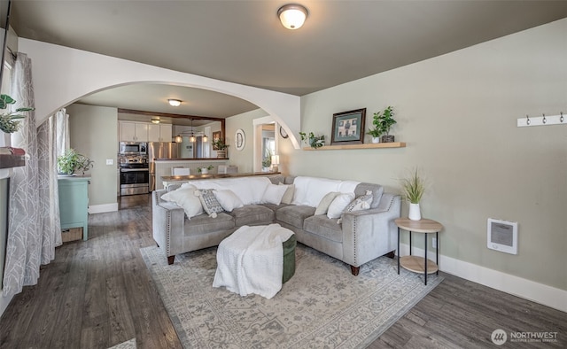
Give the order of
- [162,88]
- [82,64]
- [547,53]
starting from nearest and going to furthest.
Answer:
[547,53]
[82,64]
[162,88]

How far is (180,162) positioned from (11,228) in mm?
5025

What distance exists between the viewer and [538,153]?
2221 mm

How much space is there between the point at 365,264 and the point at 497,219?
4.62 feet

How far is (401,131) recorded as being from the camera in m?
3.20

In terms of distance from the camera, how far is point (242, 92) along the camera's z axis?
13.0 feet

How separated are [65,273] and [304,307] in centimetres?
263

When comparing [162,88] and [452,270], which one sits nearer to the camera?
[452,270]

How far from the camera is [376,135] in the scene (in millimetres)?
3316

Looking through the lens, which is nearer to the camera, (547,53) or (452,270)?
(547,53)

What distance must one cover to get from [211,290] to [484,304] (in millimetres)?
2485

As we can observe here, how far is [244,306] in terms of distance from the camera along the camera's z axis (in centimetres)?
211

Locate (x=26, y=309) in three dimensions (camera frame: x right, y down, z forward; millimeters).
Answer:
(-2141, 1124, 2059)

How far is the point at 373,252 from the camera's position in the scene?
284cm

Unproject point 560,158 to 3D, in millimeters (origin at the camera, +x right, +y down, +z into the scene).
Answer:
(2373, -140, 2121)

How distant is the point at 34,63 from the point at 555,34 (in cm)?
481

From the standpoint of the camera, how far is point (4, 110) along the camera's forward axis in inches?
86.4

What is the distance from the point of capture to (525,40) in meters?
2.27

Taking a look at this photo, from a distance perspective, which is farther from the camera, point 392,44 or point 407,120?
point 407,120

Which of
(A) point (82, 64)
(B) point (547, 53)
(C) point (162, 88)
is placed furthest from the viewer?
(C) point (162, 88)

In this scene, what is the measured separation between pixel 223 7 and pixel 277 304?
2.44 meters

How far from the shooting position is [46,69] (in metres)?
2.50

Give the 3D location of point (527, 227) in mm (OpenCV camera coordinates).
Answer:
(2263, 489, 2295)
